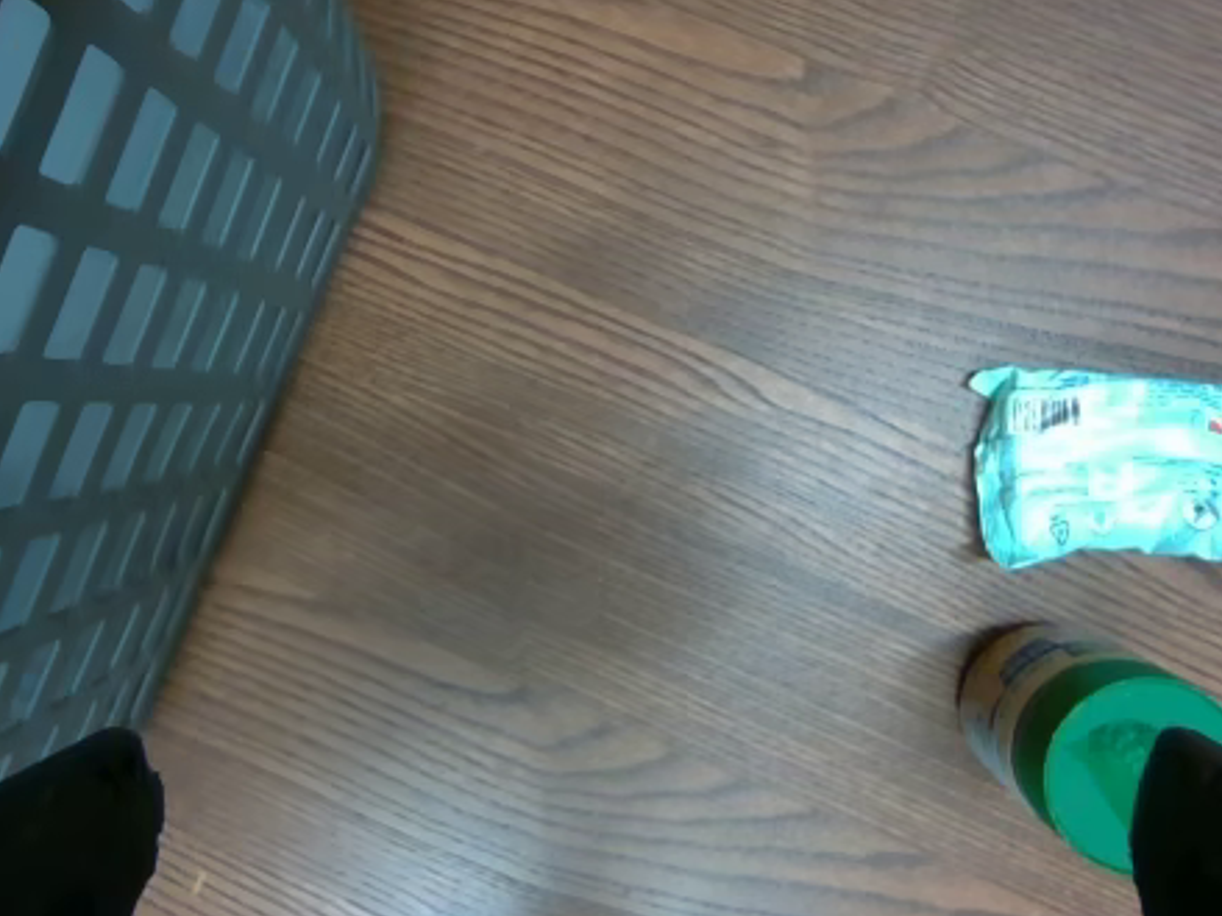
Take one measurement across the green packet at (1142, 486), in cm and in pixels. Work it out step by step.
Actual size ~ 6.6 cm
Edges: (1140, 551), (1148, 378)
Size in pixels = sqrt((1148 - 1140)**2 + (551 - 378)**2) = 173 px
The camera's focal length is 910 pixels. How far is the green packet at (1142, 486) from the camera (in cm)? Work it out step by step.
Distance = focal length * actual size / size in pixels = 910 * 6.6 / 173 = 34.7 cm
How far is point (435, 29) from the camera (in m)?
0.381
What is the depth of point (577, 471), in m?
0.382
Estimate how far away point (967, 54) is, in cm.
36.6
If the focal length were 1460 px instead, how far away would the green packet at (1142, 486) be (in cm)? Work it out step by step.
Distance = focal length * actual size / size in pixels = 1460 * 6.6 / 173 = 55.7 cm
